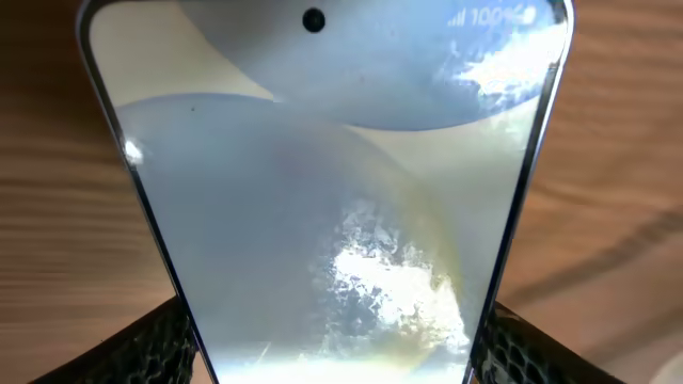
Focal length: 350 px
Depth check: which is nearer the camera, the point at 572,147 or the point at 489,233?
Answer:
The point at 489,233.
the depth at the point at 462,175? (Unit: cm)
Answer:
Approximately 6.1 centimeters.
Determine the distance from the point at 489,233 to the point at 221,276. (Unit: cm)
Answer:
Approximately 5.6 centimeters.
